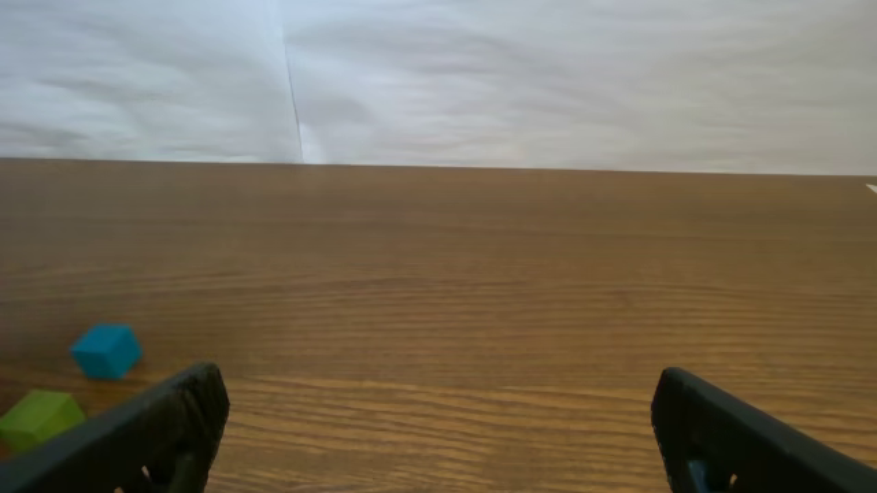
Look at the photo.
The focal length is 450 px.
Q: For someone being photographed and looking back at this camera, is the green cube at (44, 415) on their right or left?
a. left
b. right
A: b
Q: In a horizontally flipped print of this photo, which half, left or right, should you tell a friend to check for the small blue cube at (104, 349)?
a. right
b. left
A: a
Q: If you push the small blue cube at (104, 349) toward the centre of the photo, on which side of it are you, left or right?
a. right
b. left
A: b
